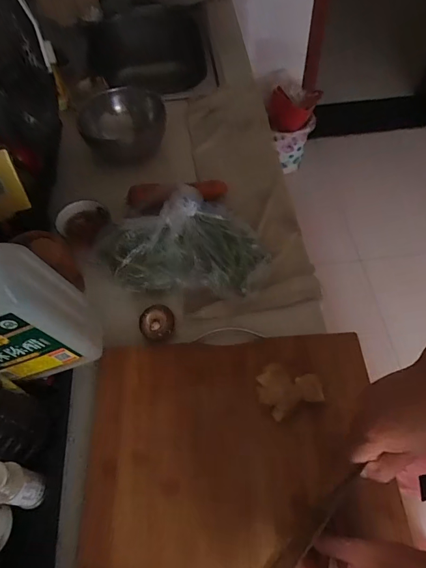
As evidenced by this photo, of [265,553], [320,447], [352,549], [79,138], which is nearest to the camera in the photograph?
[352,549]

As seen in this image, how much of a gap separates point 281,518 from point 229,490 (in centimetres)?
6.4

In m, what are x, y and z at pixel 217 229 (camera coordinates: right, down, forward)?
(0.008, -0.084, 0.599)

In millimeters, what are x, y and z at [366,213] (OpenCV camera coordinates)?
(708, -323, 1800)

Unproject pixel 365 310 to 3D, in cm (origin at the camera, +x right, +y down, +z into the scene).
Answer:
(68.5, 11.9, 175.6)

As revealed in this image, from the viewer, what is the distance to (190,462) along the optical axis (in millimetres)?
468

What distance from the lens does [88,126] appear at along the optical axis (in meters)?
0.743

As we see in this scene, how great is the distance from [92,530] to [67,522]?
0.125 ft

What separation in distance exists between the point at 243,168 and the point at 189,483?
70.6 cm

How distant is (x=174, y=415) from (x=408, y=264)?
1586 millimetres

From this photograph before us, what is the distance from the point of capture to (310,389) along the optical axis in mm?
493

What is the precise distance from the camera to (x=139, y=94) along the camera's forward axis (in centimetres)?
80.0

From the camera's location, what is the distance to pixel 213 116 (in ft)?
2.926

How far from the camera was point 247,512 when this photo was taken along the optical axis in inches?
17.40

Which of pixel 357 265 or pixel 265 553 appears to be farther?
pixel 357 265

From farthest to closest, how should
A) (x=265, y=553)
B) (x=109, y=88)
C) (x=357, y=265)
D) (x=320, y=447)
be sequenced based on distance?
1. (x=357, y=265)
2. (x=109, y=88)
3. (x=320, y=447)
4. (x=265, y=553)

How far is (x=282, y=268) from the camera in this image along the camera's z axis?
62.6cm

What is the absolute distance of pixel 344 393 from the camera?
0.493 metres

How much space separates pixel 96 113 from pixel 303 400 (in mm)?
653

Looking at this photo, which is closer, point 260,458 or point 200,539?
point 200,539

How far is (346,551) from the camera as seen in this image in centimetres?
37.6

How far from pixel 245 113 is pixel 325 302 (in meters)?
1.037

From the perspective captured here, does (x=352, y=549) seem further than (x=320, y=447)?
No
